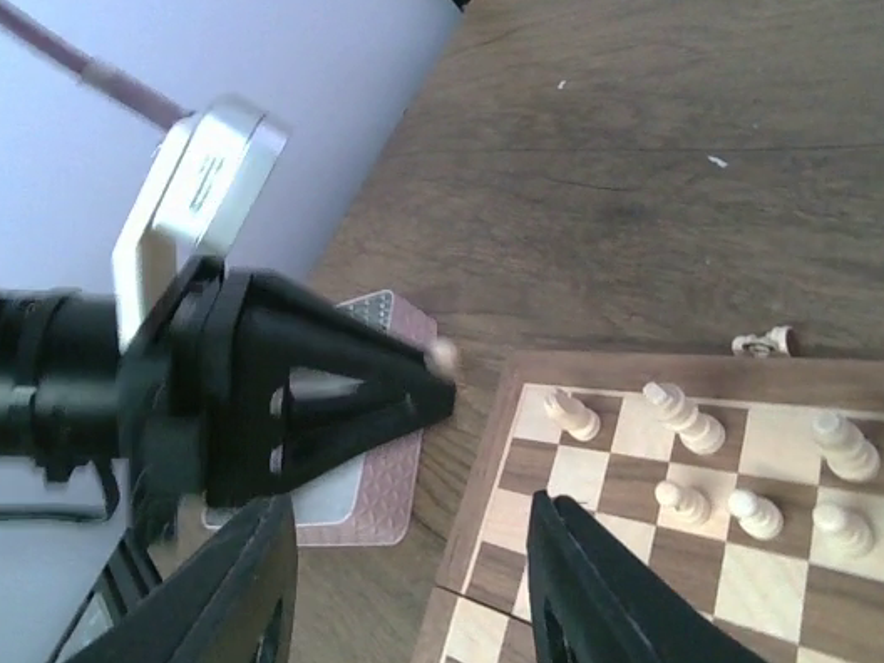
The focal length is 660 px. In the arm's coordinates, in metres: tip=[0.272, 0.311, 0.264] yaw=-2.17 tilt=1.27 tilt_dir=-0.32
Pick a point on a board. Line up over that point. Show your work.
Board: pixel (848, 625)
Going straight down, the gripper lands: below the image
Error right in the image ≈ 0.014 m
Error up in the image ≈ 0.030 m
Image right, in the arm's axes = (cos(yaw), sin(yaw)) = (cos(-2.17), sin(-2.17)) = (-0.564, -0.826)
Image up, in the arm's axes = (-sin(yaw), cos(yaw)) = (0.826, -0.564)
Move = error right · image right + error up · image up = 0.014 · (-0.564, -0.826) + 0.030 · (0.826, -0.564) = (0.017, -0.028) m
Goal = tip + move = (0.272, 0.311) + (0.017, -0.028) = (0.289, 0.283) m
Length of the move = √(0.017² + (-0.028)²) = 0.033 m
Lined up to begin with (within 0.02 m)? 0.033 ≥ 0.02, so no
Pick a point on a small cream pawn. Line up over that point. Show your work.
Small cream pawn: pixel (683, 499)
Going straight down, the gripper lands: below the image
Error right in the image ≈ -0.024 m
Error up in the image ≈ 0.081 m
Image right, in the arm's axes = (cos(yaw), sin(yaw)) = (cos(-2.17), sin(-2.17)) = (-0.564, -0.826)
Image up, in the arm's axes = (-sin(yaw), cos(yaw)) = (0.826, -0.564)
Move = error right · image right + error up · image up = -0.024 · (-0.564, -0.826) + 0.081 · (0.826, -0.564) = (0.080, -0.026) m
Goal = tip + move = (0.272, 0.311) + (0.080, -0.026) = (0.352, 0.285) m
Length of the move = √(0.080² + (-0.026)²) = 0.084 m
Lined up to begin with (within 0.02 m)? 0.084 ≥ 0.02, so no
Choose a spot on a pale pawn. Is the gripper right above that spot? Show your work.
Pale pawn: pixel (848, 452)
Going straight down, the gripper lands: below the image
Error right in the image ≈ 0.040 m
Error up in the image ≈ 0.078 m
Image right, in the arm's axes = (cos(yaw), sin(yaw)) = (cos(-2.17), sin(-2.17)) = (-0.564, -0.826)
Image up, in the arm's axes = (-sin(yaw), cos(yaw)) = (0.826, -0.564)
Move = error right · image right + error up · image up = 0.040 · (-0.564, -0.826) + 0.078 · (0.826, -0.564) = (0.042, -0.077) m
Goal = tip + move = (0.272, 0.311) + (0.042, -0.077) = (0.314, 0.234) m
Length of the move = √(0.042² + (-0.077)²) = 0.088 m
Lined up (within 0.02 m)? 0.088 ≥ 0.02, so no
